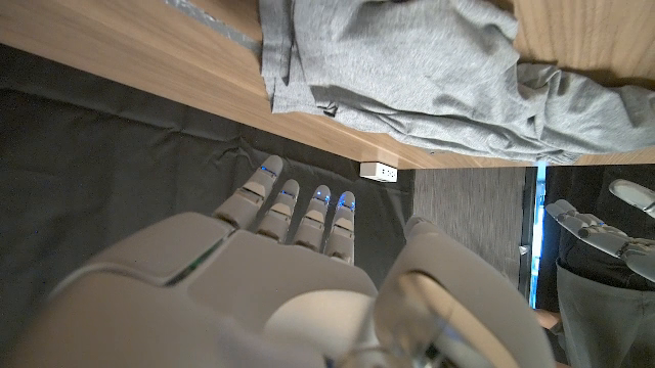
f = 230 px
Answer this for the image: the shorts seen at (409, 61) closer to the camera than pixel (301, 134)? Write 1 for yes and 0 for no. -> 1
